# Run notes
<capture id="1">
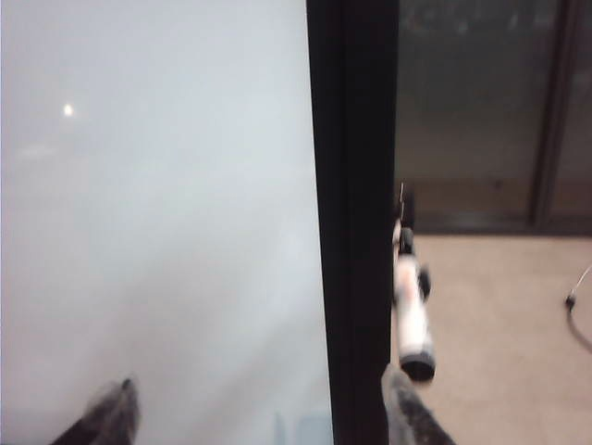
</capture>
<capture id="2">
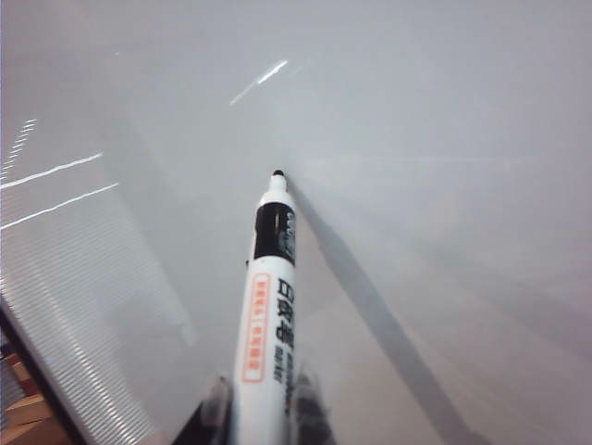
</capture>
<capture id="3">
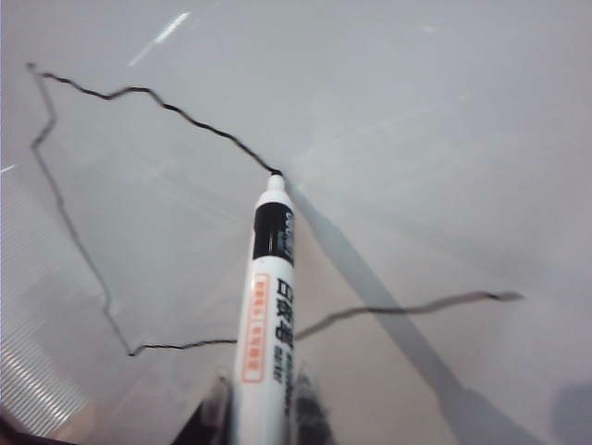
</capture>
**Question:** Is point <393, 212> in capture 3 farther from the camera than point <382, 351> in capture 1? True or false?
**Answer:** False

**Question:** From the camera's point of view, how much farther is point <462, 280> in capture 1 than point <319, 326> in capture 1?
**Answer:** Roughly 1429 mm

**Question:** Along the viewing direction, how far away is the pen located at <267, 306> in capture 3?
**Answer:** Roughly 108 mm

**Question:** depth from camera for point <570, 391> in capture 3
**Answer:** Roughly 183 mm

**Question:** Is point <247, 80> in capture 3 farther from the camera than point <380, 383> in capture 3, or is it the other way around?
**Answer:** Point <380, 383> in capture 3

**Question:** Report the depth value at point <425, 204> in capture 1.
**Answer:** Roughly 1902 mm

